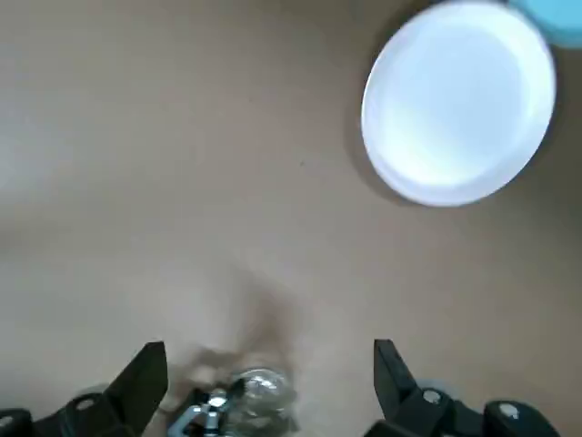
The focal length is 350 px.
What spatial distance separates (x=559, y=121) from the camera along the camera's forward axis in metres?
0.363

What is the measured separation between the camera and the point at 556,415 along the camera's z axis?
48.5cm

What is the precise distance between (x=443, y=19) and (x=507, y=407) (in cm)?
33.6

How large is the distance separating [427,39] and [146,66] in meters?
0.265

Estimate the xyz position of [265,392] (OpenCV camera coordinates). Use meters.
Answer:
(-0.034, 0.224, 0.454)

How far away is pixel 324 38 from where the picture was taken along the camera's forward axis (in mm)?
330

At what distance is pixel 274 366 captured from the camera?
1.456 ft

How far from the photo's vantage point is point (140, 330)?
1.381ft

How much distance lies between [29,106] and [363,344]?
445 millimetres

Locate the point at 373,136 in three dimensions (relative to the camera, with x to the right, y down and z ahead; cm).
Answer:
(8.1, -8.4, 35.3)

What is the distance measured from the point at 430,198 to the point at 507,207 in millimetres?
93

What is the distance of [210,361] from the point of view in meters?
0.438

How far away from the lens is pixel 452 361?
45.2cm

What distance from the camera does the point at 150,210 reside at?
37.6 cm

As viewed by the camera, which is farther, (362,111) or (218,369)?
(218,369)

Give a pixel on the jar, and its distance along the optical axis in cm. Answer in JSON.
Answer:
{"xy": [259, 393], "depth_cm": 45.3}

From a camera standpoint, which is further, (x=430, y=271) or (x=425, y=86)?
(x=430, y=271)

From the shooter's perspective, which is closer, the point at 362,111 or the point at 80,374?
the point at 362,111
